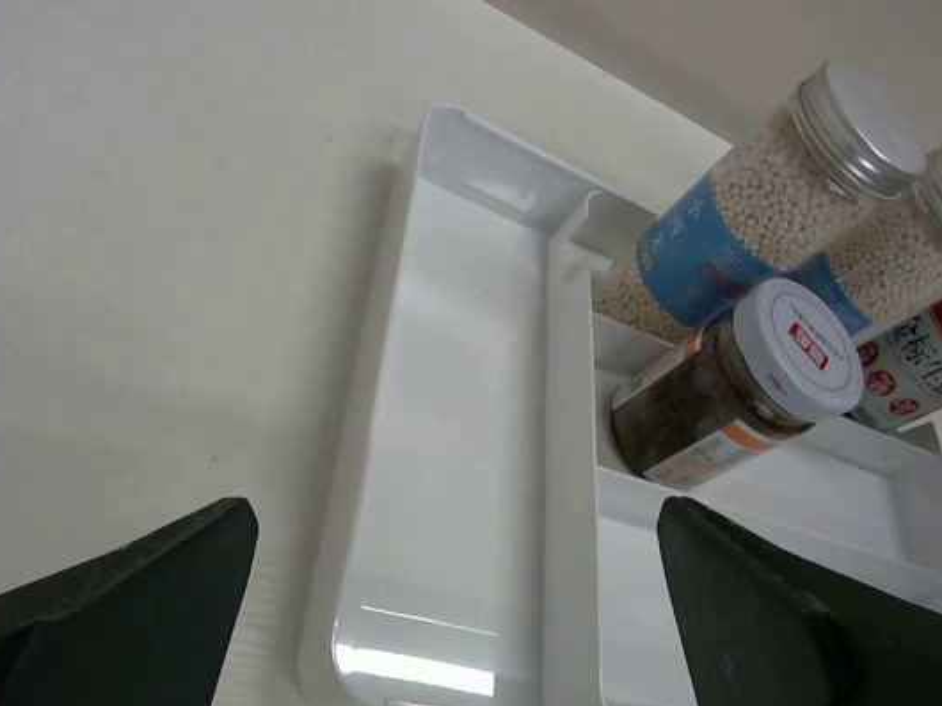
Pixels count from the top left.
In gripper-forward terms, how far away is the white plastic divided tray at pixel <491, 591> from the tips in cm? Roughly is fine. 4
How much do the fingers need to go left or right to get in line with the white plastic divided tray at pixel <491, 591> in cm? Roughly is fine. right: 1
